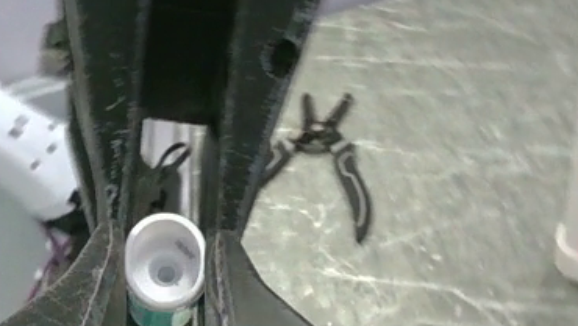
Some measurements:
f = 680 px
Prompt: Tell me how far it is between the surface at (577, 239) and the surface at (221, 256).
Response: Close to 41.5 centimeters.

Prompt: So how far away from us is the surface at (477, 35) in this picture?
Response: 69.2 centimeters.

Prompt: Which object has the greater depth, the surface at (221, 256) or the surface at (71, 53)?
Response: The surface at (71, 53), I'd say.

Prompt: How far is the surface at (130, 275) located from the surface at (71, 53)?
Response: They're about 5.6 centimeters apart.

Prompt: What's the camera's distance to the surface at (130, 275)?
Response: It's about 14.0 centimeters away.

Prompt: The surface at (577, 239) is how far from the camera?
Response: 48.2 centimeters or so.

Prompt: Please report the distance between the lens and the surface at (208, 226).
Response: 16.8 centimeters or so.

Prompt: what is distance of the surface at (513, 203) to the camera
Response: It's roughly 58.1 centimeters from the lens.

